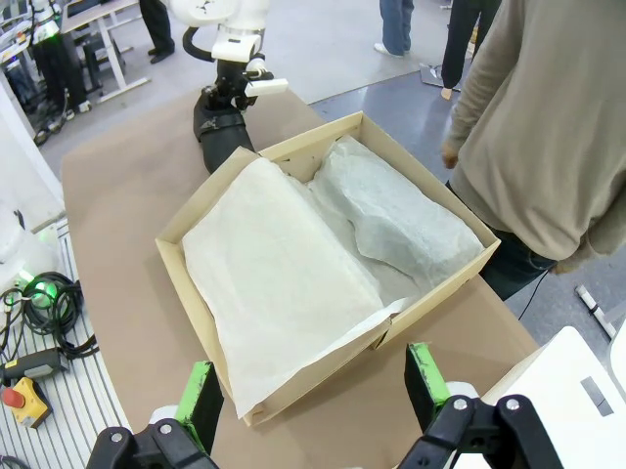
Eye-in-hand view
Estimate the distance between the camera and the point at (53, 111). Reply in plain English. -> That's 218.0 cm.
What's the as-the-crow-flies distance from the point at (447, 122) to the point at (496, 318)? Reply in plain English. -> They're about 170.5 cm apart.
Next: depth of the point at (83, 118) minus depth of the point at (496, 318). Reply in plain English. -> 173.3 cm, approximately.
From where this photo was taken, how far away is the point at (275, 124)? Reply in plain English. -> The point at (275, 124) sits about 73.3 cm away.
Compute the depth of the point at (605, 348) in camera coordinates. Reply in plain English. -> Its depth is about 108.3 cm.
Please verify whether the lens is less than 400 cm from the point at (447, 122). -> Yep.
